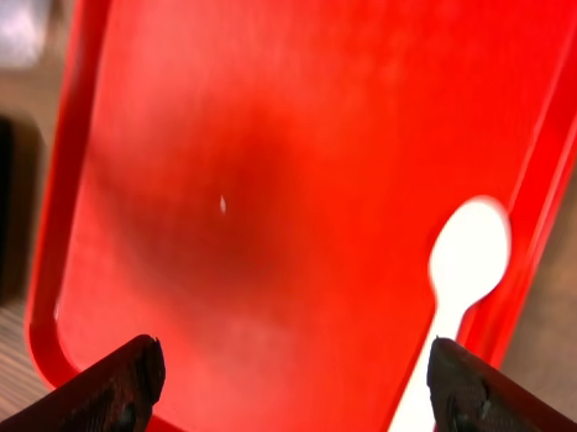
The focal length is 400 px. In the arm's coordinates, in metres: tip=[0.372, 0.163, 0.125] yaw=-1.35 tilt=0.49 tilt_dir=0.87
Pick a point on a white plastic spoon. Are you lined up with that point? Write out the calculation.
White plastic spoon: at (471, 253)
Going straight down, the gripper lands at: (366, 261)
Gap right in the image ≈ 0.052 m
Gap up in the image ≈ 0.009 m
Image right, in the arm's axes = (cos(yaw), sin(yaw)) = (cos(-1.35), sin(-1.35)) = (0.219, -0.976)
Image up, in the arm's axes = (-sin(yaw), cos(yaw)) = (0.976, 0.219)
Move = gap right × image right + gap up × image up = 0.052 × (0.219, -0.976) + 0.009 × (0.976, 0.219) = (0.020, -0.049) m
New position = tip + move = (0.372, 0.163) + (0.020, -0.049) = (0.392, 0.114) m
Distance to move = √(0.020² + (-0.049)²) = 0.053 m
Lined up (within 0.02 m)? 0.053 ≥ 0.02, so no
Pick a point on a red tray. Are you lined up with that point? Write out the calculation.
Red tray: at (336, 109)
Going straight down, the gripper lands at: (366, 261)
Gap right in the image ≈ -0.018 m
Gap up in the image ≈ 0.084 m
Image right, in the arm's axes = (cos(yaw), sin(yaw)) = (cos(-1.35), sin(-1.35)) = (0.219, -0.976)
Image up, in the arm's axes = (-sin(yaw), cos(yaw)) = (0.976, 0.219)
Move = gap right × image right + gap up × image up = -0.018 × (0.219, -0.976) + 0.084 × (0.976, 0.219) = (0.078, 0.036) m
New position = tip + move = (0.372, 0.163) + (0.078, 0.036) = (0.450, 0.199) m
Distance to move = √(0.078² + 0.036²) = 0.086 m
Lined up (within 0.02 m)? 0.086 ≥ 0.02, so no
